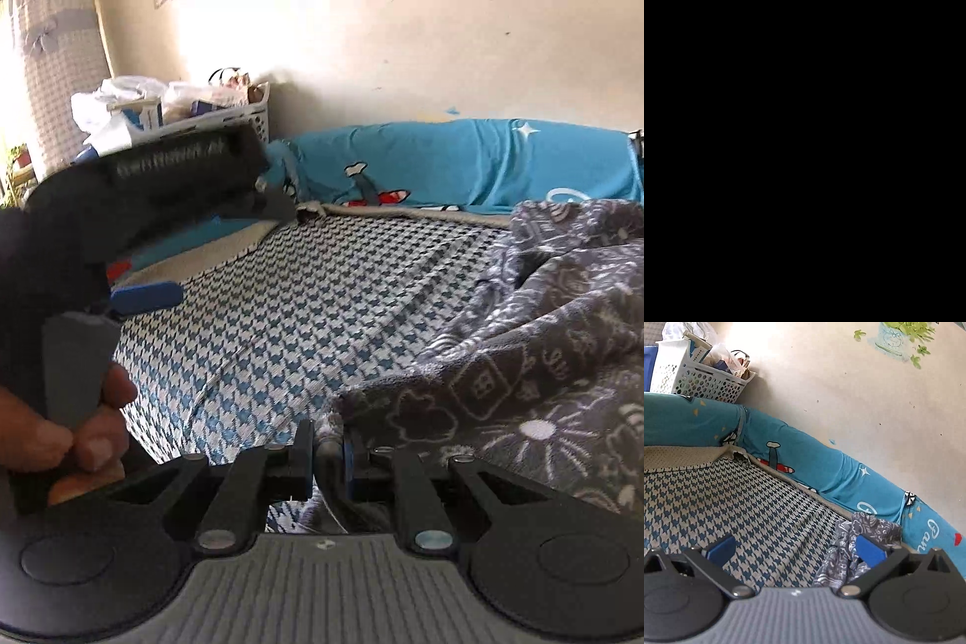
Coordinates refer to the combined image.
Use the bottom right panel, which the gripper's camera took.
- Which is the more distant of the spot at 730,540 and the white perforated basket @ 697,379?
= white perforated basket @ 697,379
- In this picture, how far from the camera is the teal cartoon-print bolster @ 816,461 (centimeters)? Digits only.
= 64.2
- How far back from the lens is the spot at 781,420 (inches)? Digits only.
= 28.9
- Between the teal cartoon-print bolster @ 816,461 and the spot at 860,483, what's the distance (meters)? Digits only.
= 0.172
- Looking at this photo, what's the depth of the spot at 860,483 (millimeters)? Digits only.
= 620
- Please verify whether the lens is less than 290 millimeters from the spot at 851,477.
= No
